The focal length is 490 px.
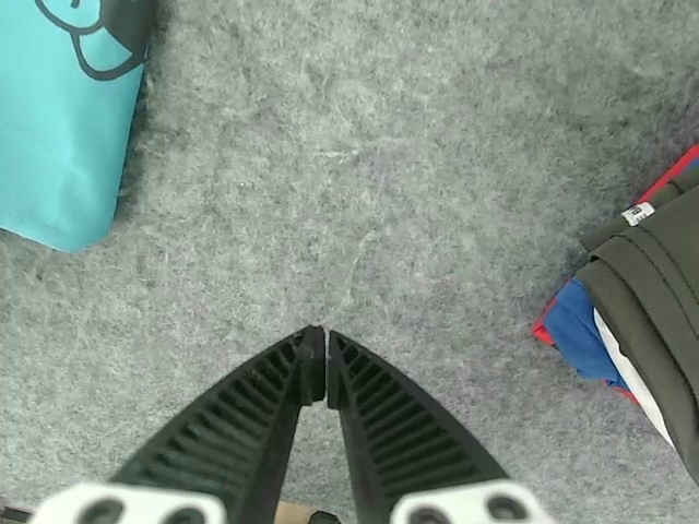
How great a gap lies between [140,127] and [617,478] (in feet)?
1.020

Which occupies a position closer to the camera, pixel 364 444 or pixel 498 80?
pixel 364 444

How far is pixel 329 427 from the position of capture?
26.6 cm

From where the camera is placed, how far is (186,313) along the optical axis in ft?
0.802

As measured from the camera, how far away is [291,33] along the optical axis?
0.678 feet

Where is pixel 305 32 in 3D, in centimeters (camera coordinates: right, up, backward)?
(-2.3, 9.6, -20.7)

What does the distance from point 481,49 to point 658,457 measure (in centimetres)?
24.2

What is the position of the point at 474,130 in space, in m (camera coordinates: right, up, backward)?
(0.051, 0.059, -0.220)

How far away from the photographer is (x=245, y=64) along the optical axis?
210 millimetres

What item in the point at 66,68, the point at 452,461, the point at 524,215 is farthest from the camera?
the point at 524,215

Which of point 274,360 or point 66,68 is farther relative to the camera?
point 66,68

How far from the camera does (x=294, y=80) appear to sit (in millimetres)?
212

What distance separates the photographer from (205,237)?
0.763 ft

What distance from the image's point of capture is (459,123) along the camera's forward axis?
0.219 metres

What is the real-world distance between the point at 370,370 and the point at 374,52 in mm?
149

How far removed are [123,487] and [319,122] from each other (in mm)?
174

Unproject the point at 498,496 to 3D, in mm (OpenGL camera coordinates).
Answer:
(21, -35, -74)

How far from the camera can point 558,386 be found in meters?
0.262

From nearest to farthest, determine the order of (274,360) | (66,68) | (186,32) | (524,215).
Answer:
(274,360)
(66,68)
(186,32)
(524,215)

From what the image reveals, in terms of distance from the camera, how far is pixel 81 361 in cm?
25.1

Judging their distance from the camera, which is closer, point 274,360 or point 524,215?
point 274,360

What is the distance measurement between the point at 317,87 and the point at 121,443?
21.3cm

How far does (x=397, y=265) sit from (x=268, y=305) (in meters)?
0.067
